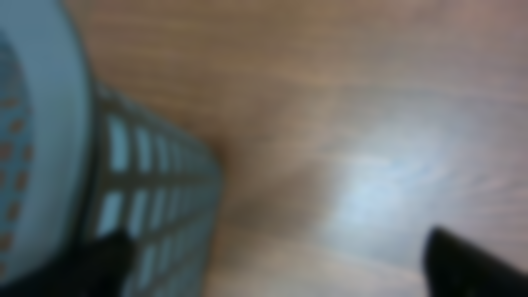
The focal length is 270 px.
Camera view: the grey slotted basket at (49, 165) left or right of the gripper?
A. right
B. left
B

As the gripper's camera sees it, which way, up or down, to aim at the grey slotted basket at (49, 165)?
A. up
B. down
A

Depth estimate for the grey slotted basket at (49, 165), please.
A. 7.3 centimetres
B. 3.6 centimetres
A

